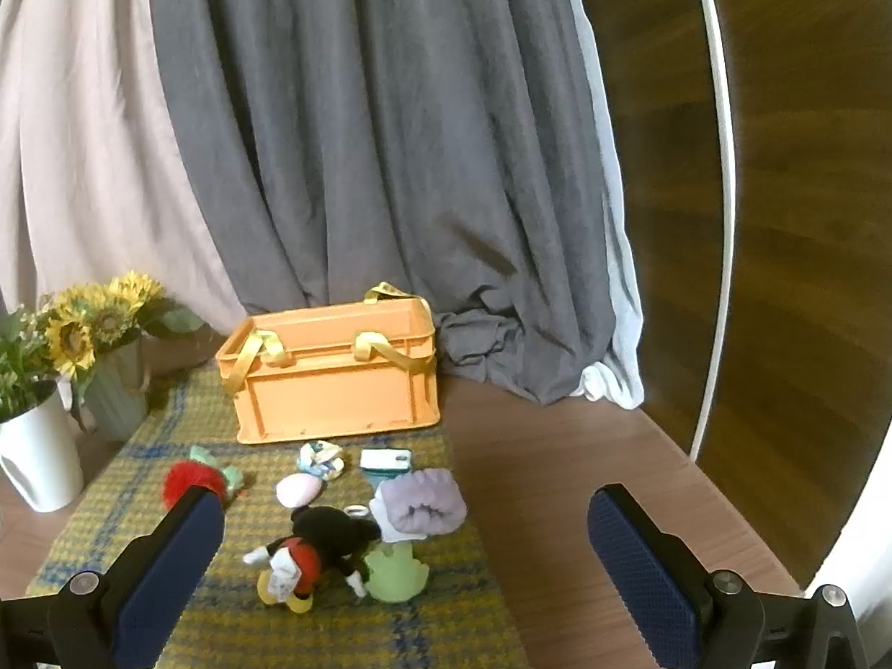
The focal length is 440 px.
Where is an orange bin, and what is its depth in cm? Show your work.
Position in the image: (347, 370)
Edges: (221, 376), (434, 352)
Apparent size = √((434 − 221)² + (376 − 352)²) = 214 px
True size ≈ 28.3 cm
Depth = focal length × true size / apparent size = 440 × 28.3 / 214 = 58.2 cm
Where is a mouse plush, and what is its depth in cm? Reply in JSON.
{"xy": [327, 539], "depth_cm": 36.3}
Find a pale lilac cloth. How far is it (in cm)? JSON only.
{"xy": [87, 184], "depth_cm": 61.1}
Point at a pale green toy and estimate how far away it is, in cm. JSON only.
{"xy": [399, 574], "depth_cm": 34.4}
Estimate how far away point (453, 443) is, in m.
0.585
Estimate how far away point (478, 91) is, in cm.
55.1
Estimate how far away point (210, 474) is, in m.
0.458
